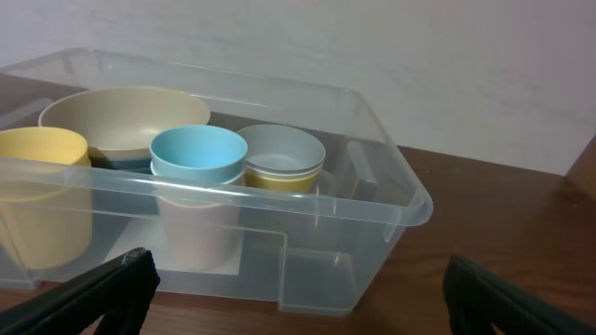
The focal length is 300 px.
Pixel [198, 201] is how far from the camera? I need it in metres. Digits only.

0.184

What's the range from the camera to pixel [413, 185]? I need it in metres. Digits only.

0.225

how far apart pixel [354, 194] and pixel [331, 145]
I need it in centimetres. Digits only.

15.3

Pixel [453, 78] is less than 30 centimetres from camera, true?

no

